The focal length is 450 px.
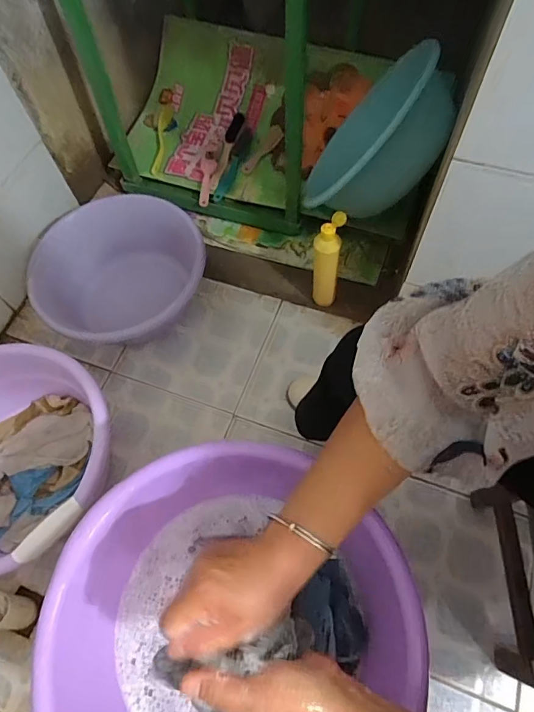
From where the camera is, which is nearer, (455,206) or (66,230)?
(455,206)

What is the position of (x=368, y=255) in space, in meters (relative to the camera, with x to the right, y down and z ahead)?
(0.241, -0.239, 1.064)

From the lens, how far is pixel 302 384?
0.931 m

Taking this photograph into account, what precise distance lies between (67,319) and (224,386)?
1.271 ft

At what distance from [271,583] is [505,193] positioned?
543mm

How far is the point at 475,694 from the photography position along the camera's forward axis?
69.7 centimetres

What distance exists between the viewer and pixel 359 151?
101.3 centimetres

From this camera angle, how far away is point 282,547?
0.365m

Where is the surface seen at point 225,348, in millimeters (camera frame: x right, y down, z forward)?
(-91, -16, 995)

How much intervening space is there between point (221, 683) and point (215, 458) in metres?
0.233

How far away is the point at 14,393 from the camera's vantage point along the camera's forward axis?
0.914m

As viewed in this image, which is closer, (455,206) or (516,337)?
(516,337)

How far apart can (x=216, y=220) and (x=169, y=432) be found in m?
0.539

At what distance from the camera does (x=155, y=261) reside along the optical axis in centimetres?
102.0

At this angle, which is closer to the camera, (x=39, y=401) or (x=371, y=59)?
(x=39, y=401)

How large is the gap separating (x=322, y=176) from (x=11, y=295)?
76.8cm

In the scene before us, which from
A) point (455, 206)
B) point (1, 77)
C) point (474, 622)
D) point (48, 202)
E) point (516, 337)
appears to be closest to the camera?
point (516, 337)

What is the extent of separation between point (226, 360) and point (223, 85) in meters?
0.754

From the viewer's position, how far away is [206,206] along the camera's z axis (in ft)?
3.639

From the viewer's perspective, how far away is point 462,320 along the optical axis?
343 millimetres

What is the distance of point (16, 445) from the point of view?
0.863 meters

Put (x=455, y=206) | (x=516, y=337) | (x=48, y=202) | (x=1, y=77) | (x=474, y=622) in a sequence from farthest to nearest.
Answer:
(x=48, y=202)
(x=1, y=77)
(x=474, y=622)
(x=455, y=206)
(x=516, y=337)

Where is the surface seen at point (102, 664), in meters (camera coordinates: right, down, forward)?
(-0.185, 0.345, 0.502)
